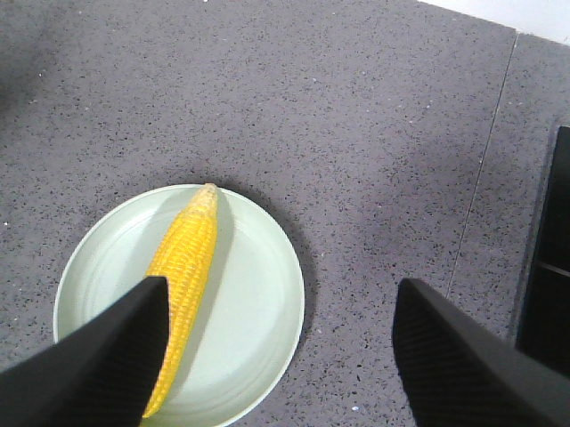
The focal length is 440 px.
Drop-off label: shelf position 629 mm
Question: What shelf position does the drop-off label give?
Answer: 629 mm

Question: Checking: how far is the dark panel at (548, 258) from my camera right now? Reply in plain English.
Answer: About 38.1 cm.

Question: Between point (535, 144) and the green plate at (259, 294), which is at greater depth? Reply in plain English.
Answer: Point (535, 144), I'd say.

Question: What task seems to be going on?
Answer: Possibly moving corn on or off a plate

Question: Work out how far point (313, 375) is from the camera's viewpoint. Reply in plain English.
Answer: About 34.5 cm from the camera.

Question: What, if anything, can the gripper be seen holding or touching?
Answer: The gripper can't be seen holding or touching anything.

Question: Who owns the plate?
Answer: Can't tell from the photo

